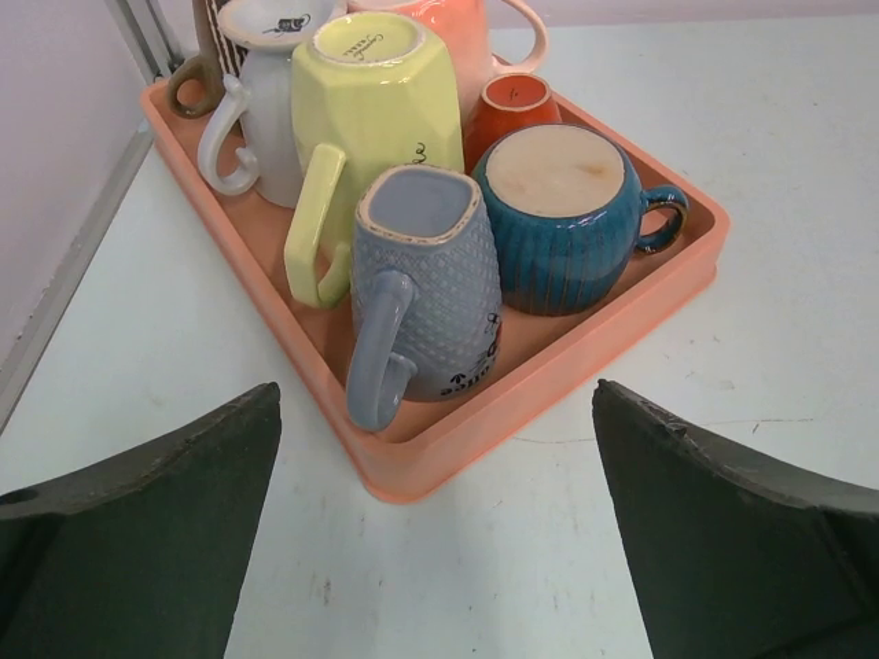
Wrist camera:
1. If you numbered the orange mug at 514,102 and the yellow-green mug at 374,74 from right to left, which would get number 1: the orange mug at 514,102 or the yellow-green mug at 374,74?
1: the yellow-green mug 2: the orange mug
2
2. To drag a cursor across this photo from the yellow-green mug at 374,74 to the orange mug at 514,102, which way would you move the mouse, right or left?
1: right 2: left
1
